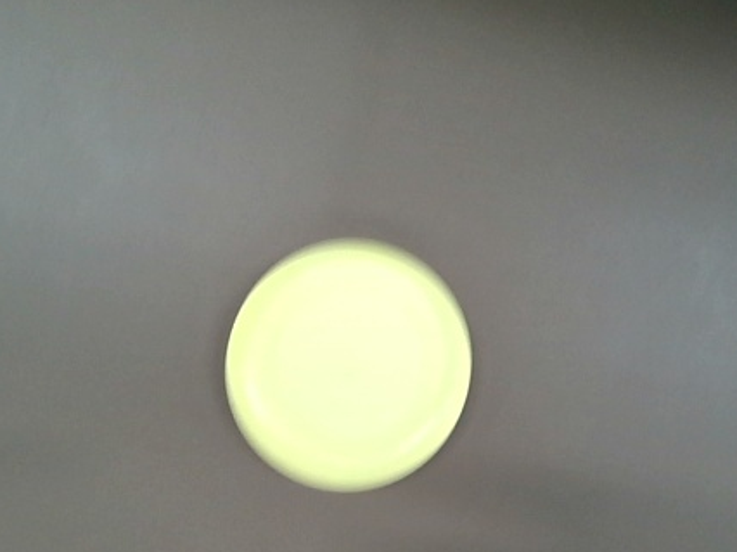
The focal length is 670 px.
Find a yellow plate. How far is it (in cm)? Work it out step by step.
Position in the image: (350, 343)
Edge pixels: (347, 239), (347, 490)
Apparent span = 490 − 239 = 251 px
True span ≈ 19.4 cm
Depth = focal length × true span / apparent span = 670 × 19.4 / 251 = 51.8 cm
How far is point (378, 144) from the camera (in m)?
0.51
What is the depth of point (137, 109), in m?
0.50
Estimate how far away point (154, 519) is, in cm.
53.9
